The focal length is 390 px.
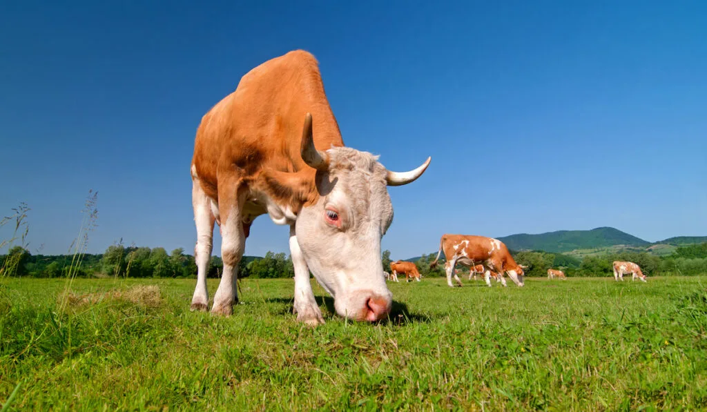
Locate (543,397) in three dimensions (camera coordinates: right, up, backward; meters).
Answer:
(0.97, -0.98, -1.97)

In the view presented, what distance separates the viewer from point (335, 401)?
2.03m

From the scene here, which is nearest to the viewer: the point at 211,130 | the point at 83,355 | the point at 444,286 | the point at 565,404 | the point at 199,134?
the point at 565,404

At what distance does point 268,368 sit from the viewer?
2514 mm

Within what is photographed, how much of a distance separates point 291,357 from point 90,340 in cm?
178

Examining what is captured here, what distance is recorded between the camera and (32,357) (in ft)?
9.21

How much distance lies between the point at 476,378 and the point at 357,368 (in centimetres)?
71

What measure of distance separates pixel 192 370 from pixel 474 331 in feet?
7.26

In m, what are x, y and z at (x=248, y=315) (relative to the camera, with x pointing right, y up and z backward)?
(-1.31, -1.38, -4.84)

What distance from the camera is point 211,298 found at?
881 centimetres

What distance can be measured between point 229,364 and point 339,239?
73.7 inches

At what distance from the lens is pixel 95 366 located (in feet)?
8.91

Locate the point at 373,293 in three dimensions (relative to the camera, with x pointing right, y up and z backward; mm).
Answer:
(193, -862, -3789)

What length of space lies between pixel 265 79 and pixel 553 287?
13.1 metres

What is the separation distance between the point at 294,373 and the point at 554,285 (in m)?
17.0

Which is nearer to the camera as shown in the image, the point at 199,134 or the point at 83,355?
the point at 83,355

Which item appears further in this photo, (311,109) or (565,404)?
(311,109)

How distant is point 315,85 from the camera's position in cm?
582

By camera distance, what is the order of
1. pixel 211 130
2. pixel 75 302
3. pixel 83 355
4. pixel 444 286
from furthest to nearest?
pixel 444 286 → pixel 211 130 → pixel 75 302 → pixel 83 355

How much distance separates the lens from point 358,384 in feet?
7.17

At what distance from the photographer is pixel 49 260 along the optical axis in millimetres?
5199

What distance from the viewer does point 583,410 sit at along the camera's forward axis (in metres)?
1.84
